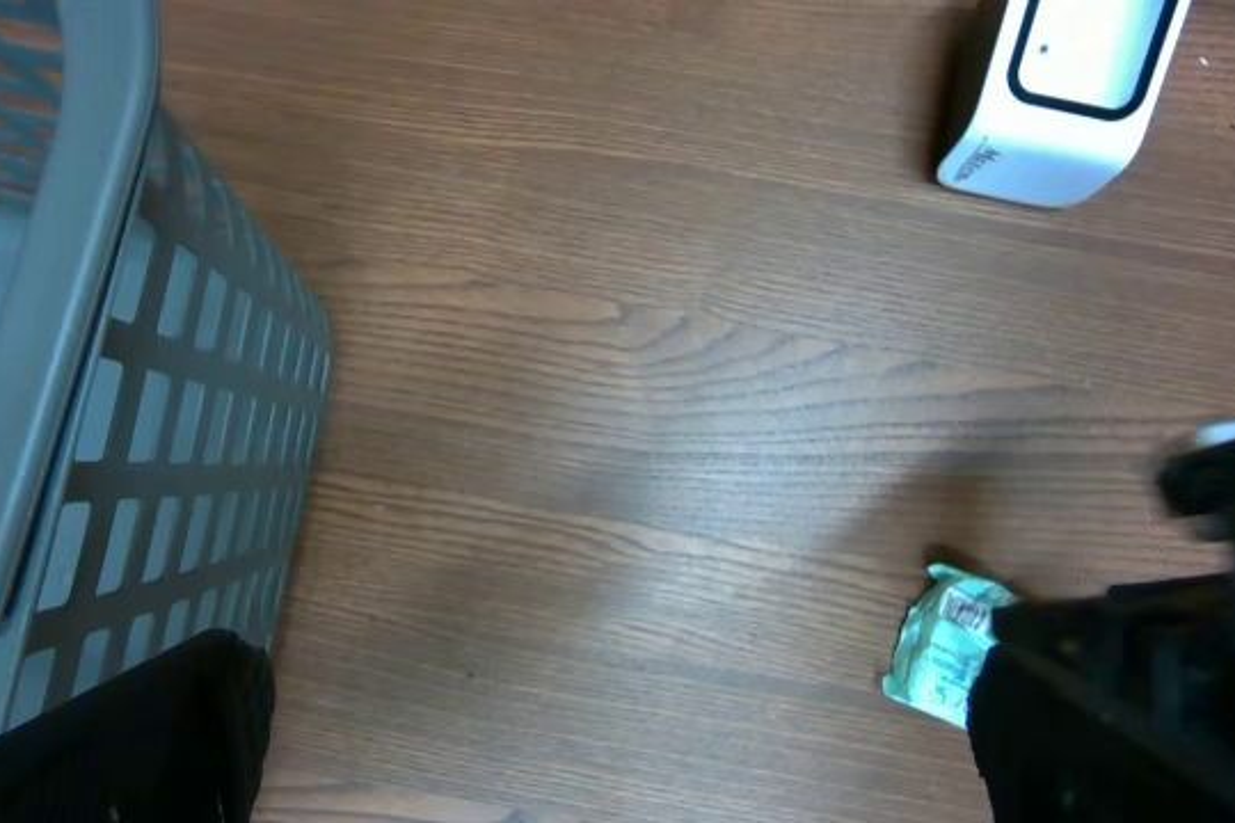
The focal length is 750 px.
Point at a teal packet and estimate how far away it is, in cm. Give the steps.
Position in the image: (943, 643)
Edge pixels: (921, 709), (973, 577)
Span in pixels = √((973 - 921)² + (709 - 577)²) = 142 px
Physical span ≈ 7.6 cm
Depth = focal length × physical span / span in pixels = 750 × 7.6 / 142 = 40.1 cm
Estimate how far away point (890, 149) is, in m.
0.443
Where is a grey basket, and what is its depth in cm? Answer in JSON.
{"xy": [78, 300], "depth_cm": 13.6}
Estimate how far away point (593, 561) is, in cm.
41.3
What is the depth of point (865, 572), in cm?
41.8
